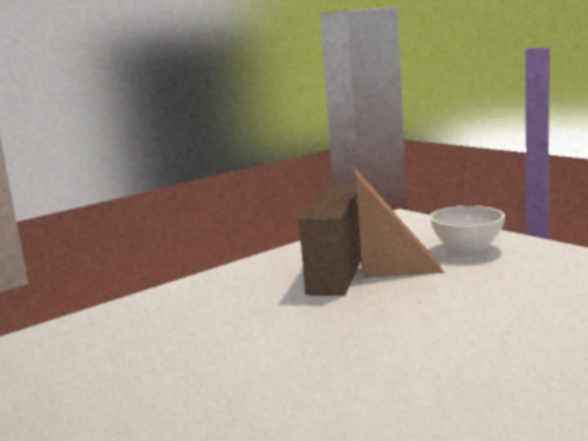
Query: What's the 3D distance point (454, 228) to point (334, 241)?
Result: 21 cm
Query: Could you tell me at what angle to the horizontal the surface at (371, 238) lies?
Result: 90°
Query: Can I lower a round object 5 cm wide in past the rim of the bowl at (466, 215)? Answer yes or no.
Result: Yes
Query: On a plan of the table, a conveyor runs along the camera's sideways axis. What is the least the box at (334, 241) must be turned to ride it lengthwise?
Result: 76°
